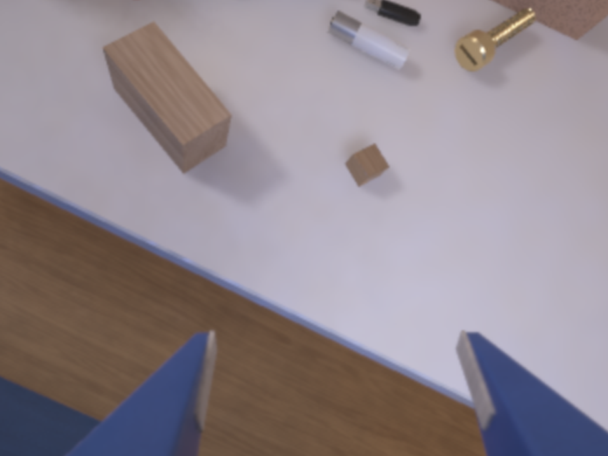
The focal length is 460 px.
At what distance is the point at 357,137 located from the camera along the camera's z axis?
0.349 m

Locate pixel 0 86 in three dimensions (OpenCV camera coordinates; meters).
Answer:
(-0.194, -0.091, 0.297)

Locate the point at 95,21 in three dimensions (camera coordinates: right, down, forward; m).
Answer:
(-0.146, -0.145, 0.323)

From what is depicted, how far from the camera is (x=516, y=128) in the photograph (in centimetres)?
38.7

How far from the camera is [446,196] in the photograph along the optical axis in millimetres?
354

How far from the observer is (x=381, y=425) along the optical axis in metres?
1.030

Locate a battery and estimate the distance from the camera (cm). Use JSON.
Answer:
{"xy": [369, 41], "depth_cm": 35.5}

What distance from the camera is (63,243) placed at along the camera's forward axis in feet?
3.187

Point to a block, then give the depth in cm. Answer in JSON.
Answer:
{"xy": [168, 96], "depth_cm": 27.2}

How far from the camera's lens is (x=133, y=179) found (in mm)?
302

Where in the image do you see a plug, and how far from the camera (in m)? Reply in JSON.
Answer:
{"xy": [393, 11], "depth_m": 0.376}

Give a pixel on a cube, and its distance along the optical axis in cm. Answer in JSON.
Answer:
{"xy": [367, 165], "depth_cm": 32.1}

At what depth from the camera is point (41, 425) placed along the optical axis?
702 mm

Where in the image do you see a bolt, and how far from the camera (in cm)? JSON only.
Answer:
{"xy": [483, 44], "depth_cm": 36.2}

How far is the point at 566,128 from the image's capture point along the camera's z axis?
0.401m
